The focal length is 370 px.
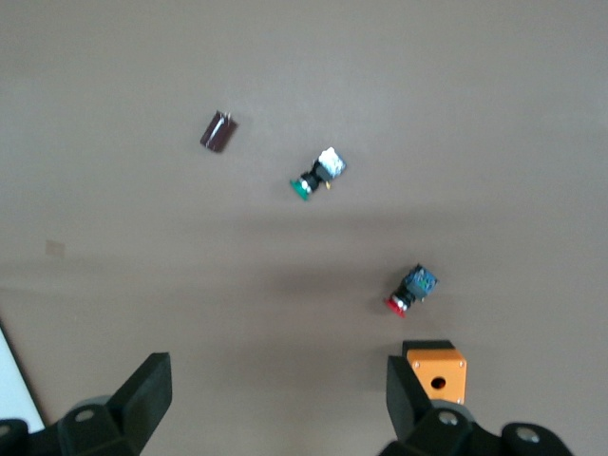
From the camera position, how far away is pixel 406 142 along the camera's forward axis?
522 mm

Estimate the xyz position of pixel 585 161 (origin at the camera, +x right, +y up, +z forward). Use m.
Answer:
(0.399, 0.098, 0.520)

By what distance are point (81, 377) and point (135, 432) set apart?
23.98 inches

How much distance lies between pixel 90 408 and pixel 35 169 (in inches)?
22.25

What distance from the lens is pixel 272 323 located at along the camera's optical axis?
0.580 metres

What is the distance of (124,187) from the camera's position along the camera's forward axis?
1.788 feet

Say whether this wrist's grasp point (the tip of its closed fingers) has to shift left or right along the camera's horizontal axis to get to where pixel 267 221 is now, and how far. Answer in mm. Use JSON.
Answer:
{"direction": "left", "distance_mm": 47}

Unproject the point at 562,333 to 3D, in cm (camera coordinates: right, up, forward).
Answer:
(40.1, -16.3, 56.9)

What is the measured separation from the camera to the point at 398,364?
0.451 feet

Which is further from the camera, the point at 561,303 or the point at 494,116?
the point at 561,303

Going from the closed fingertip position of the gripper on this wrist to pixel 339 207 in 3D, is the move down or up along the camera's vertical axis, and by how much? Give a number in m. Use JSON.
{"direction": "up", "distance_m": 0.092}

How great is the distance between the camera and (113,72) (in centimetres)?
51.5

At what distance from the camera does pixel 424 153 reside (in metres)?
0.524

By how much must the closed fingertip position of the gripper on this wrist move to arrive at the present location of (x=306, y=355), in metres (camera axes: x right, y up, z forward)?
(0.011, -0.143, 0.425)

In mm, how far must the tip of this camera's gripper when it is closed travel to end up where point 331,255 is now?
396

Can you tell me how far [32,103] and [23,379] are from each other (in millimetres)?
448

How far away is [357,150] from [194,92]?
9.66 inches

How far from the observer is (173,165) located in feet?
1.762

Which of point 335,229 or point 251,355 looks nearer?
point 335,229

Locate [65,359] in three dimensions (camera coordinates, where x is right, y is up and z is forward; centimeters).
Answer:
(-39.9, -21.5, 60.2)

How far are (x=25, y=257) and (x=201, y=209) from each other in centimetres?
29.5

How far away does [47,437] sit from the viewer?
0.103 meters

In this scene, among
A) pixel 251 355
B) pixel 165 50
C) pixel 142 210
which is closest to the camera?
pixel 165 50

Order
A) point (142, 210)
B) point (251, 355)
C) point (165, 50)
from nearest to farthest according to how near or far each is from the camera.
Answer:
point (165, 50), point (142, 210), point (251, 355)

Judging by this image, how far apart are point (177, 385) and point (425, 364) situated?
0.397 meters

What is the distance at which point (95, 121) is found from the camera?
52.8 centimetres
